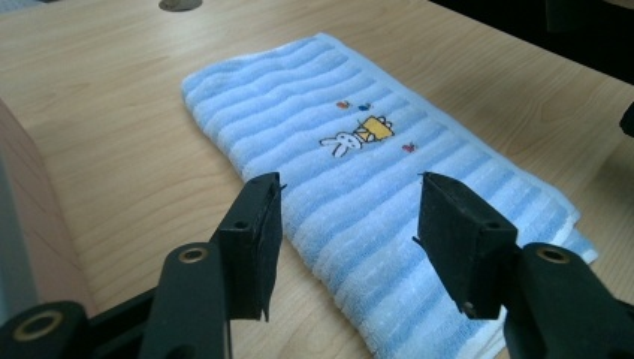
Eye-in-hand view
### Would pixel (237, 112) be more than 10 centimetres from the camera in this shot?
Yep

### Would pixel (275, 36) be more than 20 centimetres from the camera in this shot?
Yep

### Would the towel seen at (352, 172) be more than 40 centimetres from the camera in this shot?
Nope

